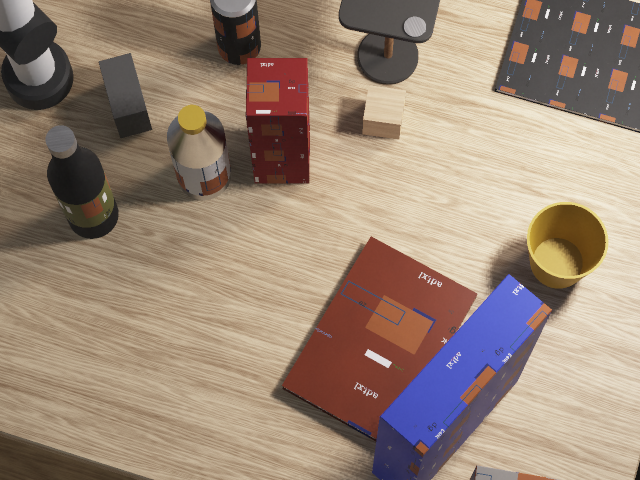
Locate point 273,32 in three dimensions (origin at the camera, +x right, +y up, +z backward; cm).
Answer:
(-5.7, 25.4, -187.0)

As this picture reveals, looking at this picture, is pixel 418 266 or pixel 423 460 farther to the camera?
pixel 418 266

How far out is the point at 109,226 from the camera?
177.4cm

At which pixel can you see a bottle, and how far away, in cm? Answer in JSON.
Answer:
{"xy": [80, 185], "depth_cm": 164.3}

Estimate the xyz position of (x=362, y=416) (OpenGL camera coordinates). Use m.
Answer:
(0.047, -0.196, -1.699)

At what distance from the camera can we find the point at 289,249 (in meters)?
1.780

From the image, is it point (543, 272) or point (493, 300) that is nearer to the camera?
point (493, 300)

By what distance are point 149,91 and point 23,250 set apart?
246mm

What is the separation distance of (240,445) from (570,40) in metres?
0.631

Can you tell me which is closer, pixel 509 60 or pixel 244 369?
pixel 244 369

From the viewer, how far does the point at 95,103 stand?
1.842 m

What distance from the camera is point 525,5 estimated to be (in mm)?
1869

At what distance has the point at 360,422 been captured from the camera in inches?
66.80

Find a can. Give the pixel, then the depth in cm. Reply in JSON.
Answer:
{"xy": [236, 29], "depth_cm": 176.2}

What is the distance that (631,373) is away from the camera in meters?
1.729

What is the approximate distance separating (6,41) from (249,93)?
0.284 meters

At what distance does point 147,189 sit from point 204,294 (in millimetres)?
148

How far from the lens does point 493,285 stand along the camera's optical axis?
5.786 feet

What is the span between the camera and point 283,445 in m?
1.705
